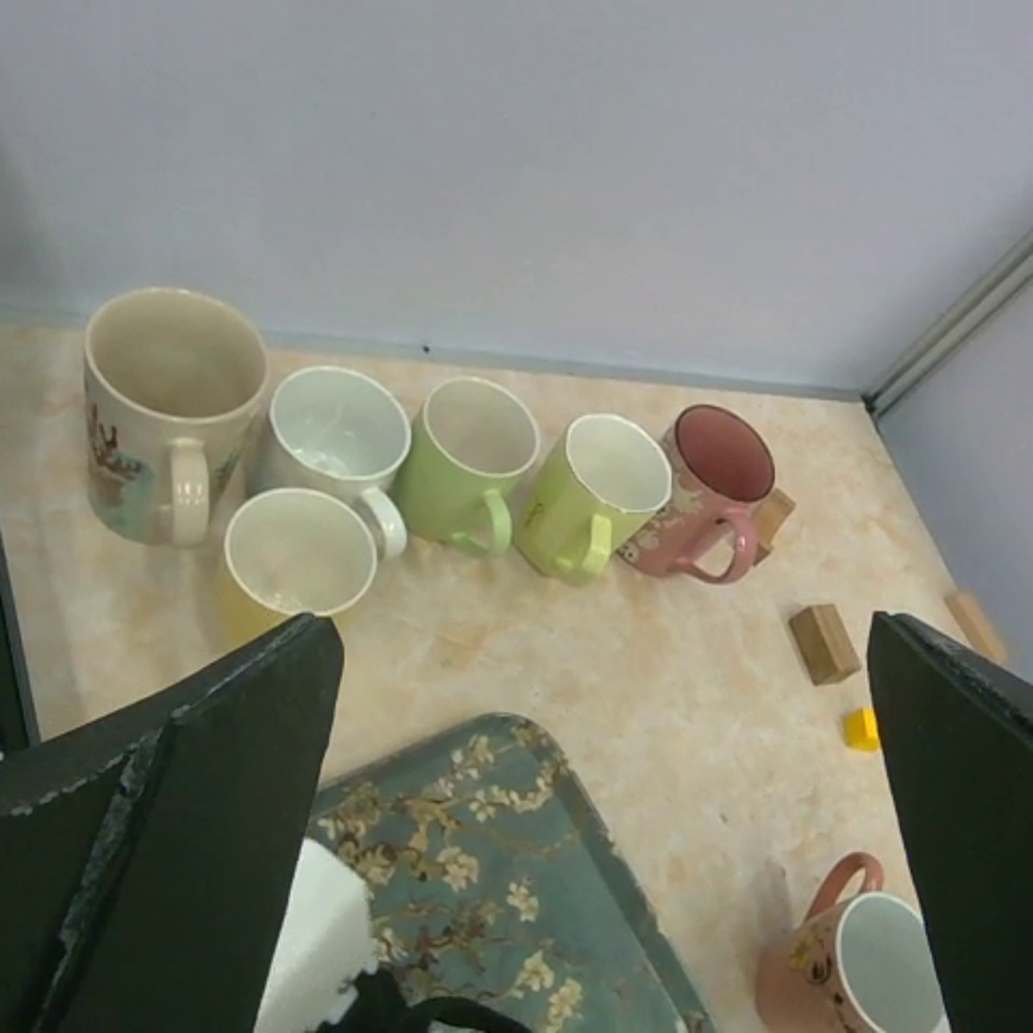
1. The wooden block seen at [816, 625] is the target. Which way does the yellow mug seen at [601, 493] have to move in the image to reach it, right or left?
Right.
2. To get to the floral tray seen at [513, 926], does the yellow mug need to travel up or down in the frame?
Down.
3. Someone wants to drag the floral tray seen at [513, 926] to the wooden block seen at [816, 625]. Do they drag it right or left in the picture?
Right.
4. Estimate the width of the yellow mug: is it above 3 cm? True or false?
True.
